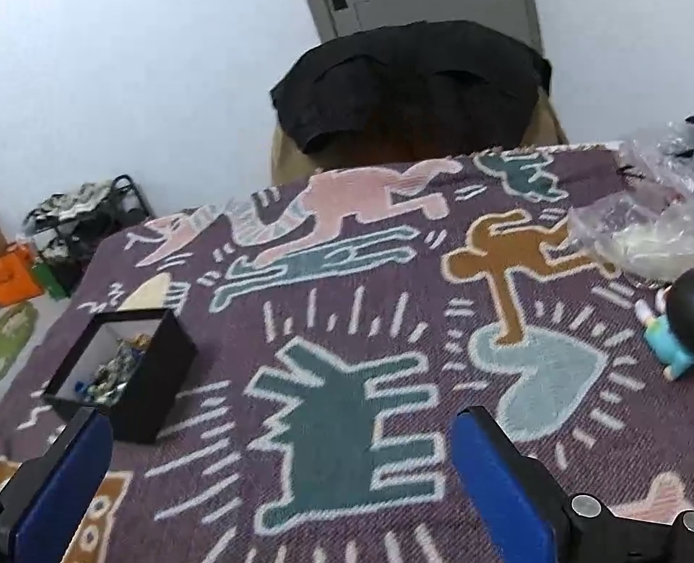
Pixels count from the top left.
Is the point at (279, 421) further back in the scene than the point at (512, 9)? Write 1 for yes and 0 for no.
0

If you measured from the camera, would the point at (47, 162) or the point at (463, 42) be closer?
the point at (463, 42)

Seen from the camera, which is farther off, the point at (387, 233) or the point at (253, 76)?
the point at (253, 76)

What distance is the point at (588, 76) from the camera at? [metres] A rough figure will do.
1.2 metres

